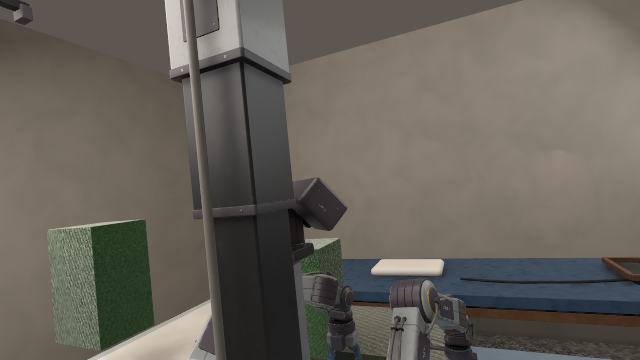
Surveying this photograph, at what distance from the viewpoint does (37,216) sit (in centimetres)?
249.5

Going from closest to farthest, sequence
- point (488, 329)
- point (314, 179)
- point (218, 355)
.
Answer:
point (218, 355), point (314, 179), point (488, 329)

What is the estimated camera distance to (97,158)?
9.674 ft

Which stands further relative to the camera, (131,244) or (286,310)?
(131,244)

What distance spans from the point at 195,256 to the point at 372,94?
2.747 meters

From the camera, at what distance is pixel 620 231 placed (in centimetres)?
266.4

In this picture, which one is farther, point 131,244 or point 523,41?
point 523,41

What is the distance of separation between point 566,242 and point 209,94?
10.849 feet

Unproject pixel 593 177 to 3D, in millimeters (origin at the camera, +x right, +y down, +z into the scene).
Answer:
(2280, -21, 2730)

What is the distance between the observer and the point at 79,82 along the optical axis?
287.5 centimetres

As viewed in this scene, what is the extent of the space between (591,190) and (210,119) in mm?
3299

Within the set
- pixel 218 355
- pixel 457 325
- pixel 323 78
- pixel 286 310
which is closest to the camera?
pixel 218 355

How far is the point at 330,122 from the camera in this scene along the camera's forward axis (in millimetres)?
3676

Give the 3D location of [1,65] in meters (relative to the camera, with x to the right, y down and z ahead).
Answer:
(-2.325, -0.836, 2.390)

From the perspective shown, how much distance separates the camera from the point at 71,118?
2785 mm

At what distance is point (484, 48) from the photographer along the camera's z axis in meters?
3.040

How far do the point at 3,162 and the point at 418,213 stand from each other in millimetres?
3430

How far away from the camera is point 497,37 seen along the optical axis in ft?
9.829

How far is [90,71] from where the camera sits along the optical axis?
2.971 m

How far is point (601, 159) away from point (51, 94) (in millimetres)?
4543

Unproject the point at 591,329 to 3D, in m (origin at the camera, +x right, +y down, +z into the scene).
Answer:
(2.282, 1.257, 2.753)

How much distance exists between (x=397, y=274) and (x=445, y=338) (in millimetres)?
1406
